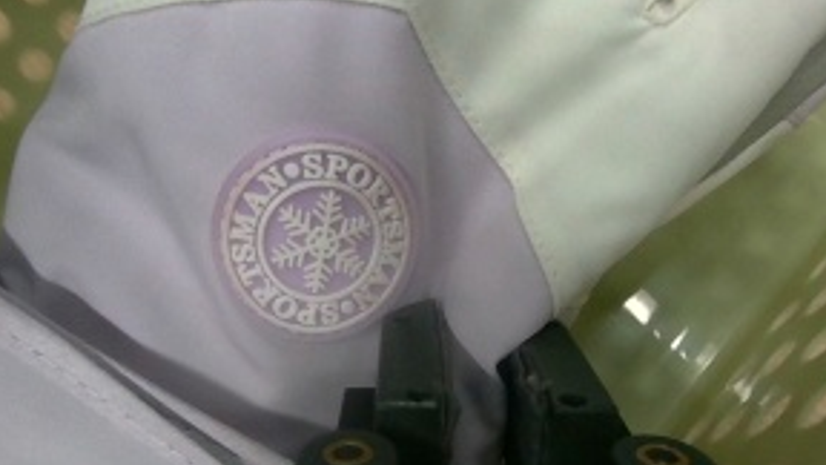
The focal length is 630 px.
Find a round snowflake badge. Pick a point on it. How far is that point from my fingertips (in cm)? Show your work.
Where the fingertips would meet: at (455, 366), depth ≈ 11.2 cm
Round snowflake badge: at (311, 213), depth ≈ 8.3 cm
Ahead = object depth − fingertip depth = 8.3 − 11.2 = -2.9 cm
Right of the fingertips ≈ -2.2 cm
Down from the fingertips ≈ -2.2 cm
Distance = √(ahead² + right² + down²) = √((-2.9)² + (-2.2)² + (-2.2)²) = 4.3 cm
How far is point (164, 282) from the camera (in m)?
0.084
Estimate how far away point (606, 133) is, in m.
0.081
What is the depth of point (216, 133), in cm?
8.1
